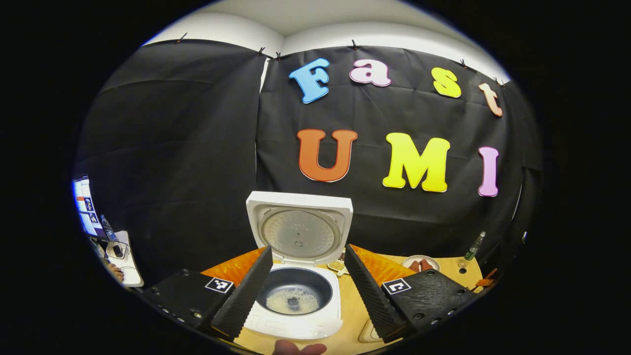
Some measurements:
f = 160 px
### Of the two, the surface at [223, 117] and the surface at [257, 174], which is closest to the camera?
The surface at [223, 117].

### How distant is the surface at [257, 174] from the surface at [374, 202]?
668mm.

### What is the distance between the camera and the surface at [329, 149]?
761mm.

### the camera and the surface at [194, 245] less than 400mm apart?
No.

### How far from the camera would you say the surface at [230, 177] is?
757mm.

